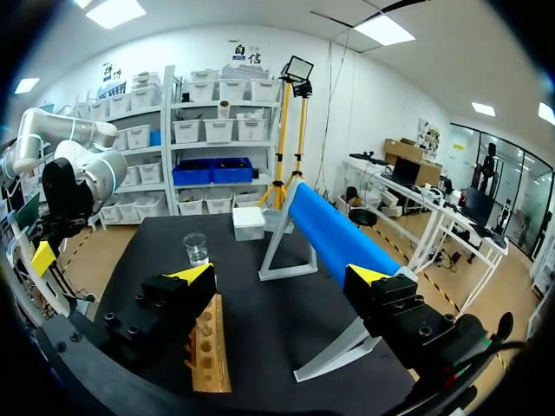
> Can you tell how far the rack @ (209, 347) is from the camera? Use cm. Return JSON.
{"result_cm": 21}
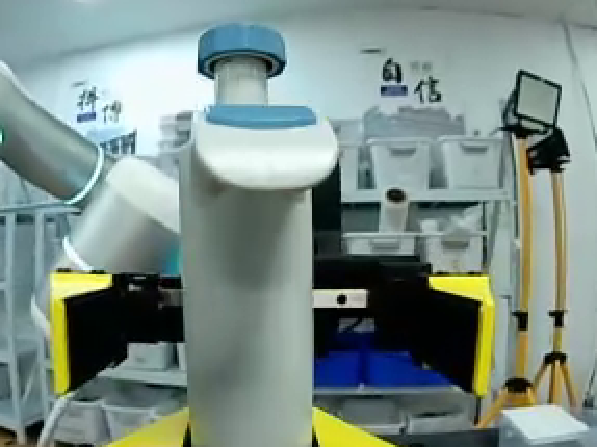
> Can you tell how far the point at (437, 90) is from the camera? Use cm. Return JSON.
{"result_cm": 242}
